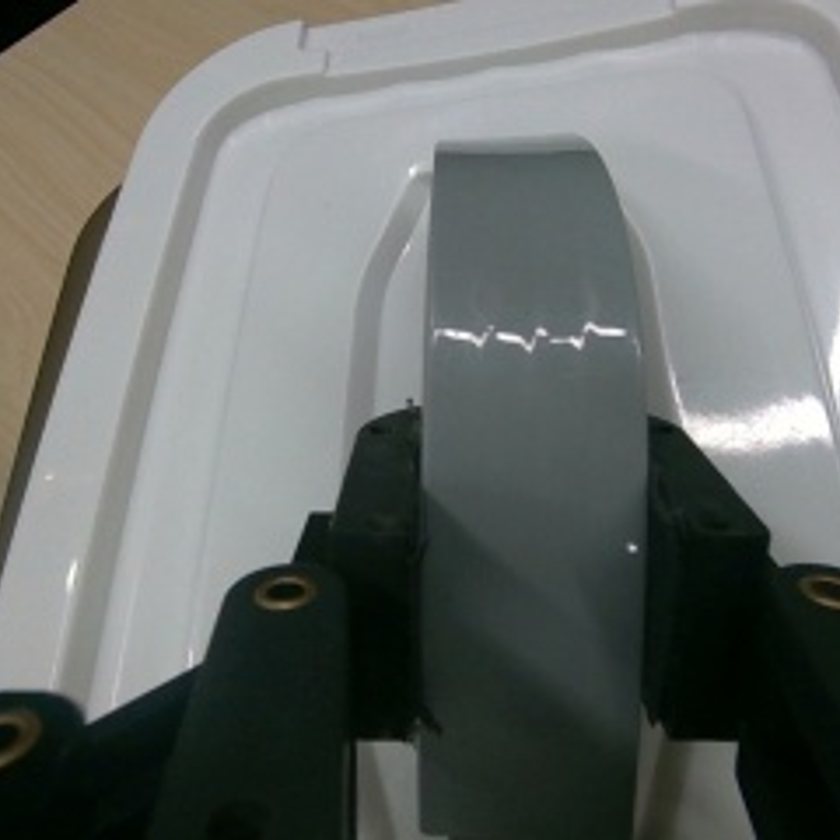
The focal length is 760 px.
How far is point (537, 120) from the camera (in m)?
0.166
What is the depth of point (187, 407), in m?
0.137
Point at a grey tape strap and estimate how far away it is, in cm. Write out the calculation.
Pixel: (526, 551)
Edges: (423, 491), (640, 495)
Size in the image = √((640 - 423)² + (495 - 491)²) = 217 px
Physical size ≈ 2.3 cm
Depth = focal length · physical size / size in the image = 760 · 2.3 / 217 = 8.1 cm
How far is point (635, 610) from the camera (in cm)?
8.0
